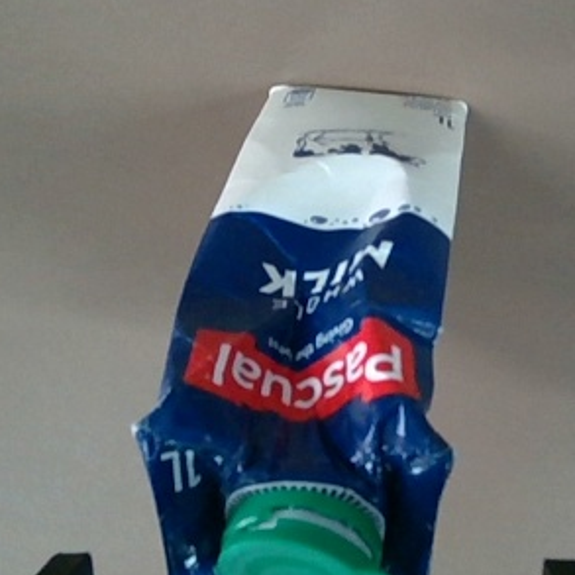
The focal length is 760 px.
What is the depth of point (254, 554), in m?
0.132
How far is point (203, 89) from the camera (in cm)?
28.8
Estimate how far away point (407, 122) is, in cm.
24.8
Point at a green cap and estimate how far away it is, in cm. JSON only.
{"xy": [303, 544], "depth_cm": 13.0}
